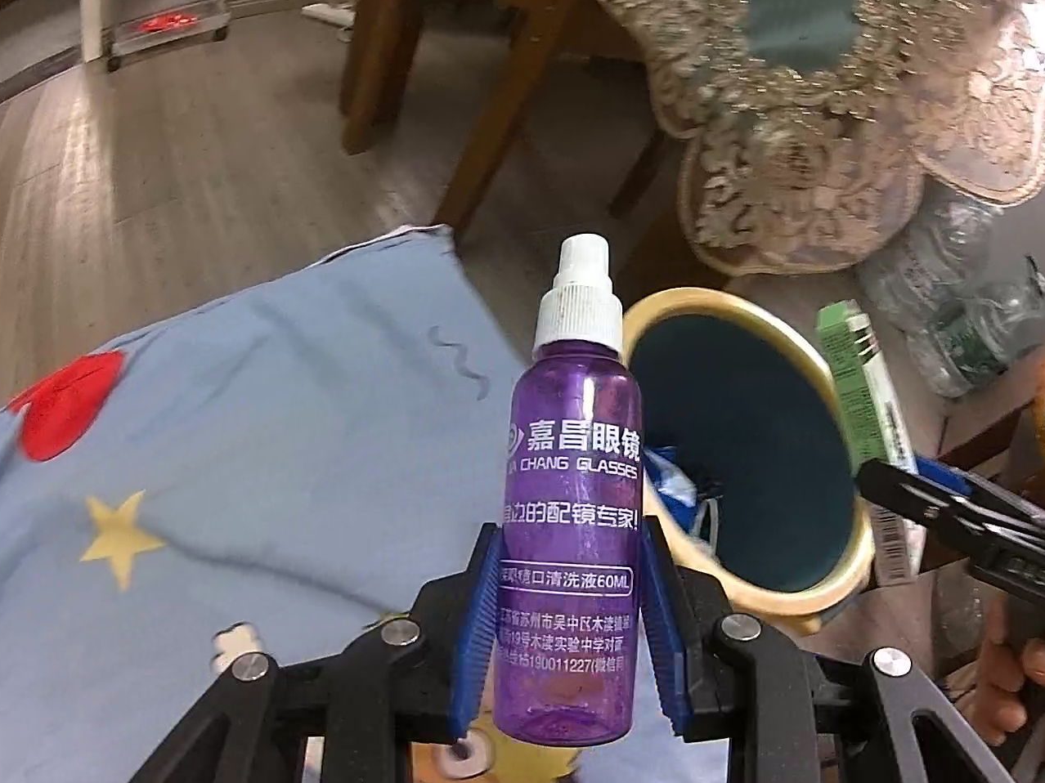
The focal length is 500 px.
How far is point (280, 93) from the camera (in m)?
0.72
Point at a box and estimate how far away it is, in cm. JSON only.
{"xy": [869, 406], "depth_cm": 18.7}
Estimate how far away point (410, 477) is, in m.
0.25
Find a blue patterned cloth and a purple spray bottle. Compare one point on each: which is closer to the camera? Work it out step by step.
Blue patterned cloth: at (292, 454), depth: about 23.3 cm
Purple spray bottle: at (565, 646), depth: about 9.5 cm
Depths: 9.5 < 23.3
Closer to the camera: purple spray bottle
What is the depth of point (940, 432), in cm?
103.0
